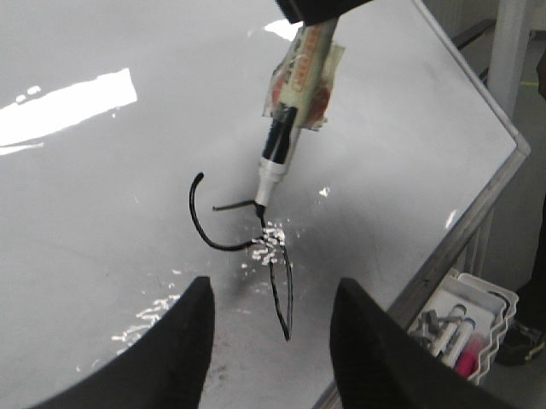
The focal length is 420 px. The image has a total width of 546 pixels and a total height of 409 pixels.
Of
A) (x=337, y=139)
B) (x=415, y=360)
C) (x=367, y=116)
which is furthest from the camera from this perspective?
(x=367, y=116)

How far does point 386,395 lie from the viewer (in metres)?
0.070

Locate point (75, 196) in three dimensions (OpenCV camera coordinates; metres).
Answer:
(-0.107, 0.005, 0.230)

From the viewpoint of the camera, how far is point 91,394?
0.205ft

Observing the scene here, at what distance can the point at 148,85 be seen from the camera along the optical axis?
0.282m

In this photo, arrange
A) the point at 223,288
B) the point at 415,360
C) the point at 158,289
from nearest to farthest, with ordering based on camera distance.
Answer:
1. the point at 415,360
2. the point at 158,289
3. the point at 223,288

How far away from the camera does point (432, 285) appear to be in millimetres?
354

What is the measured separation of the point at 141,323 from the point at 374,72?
0.344 metres

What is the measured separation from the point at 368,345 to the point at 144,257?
18.0 cm

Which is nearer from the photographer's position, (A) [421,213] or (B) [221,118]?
(B) [221,118]

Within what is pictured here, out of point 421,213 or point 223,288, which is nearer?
point 223,288

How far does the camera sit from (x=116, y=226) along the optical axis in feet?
0.773

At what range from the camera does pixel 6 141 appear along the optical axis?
22.1 centimetres

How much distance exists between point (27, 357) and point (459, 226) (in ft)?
1.222

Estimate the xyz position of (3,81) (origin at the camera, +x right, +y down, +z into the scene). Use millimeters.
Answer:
(-147, -58, 232)

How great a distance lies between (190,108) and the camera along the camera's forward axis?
29.4cm

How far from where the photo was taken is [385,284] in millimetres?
334

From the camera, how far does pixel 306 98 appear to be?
0.198m

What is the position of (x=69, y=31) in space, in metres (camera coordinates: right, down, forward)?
(-0.127, -0.098, 0.264)

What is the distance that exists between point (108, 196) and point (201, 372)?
163 mm

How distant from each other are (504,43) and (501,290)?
14.17 inches

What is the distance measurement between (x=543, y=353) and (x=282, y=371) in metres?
1.455
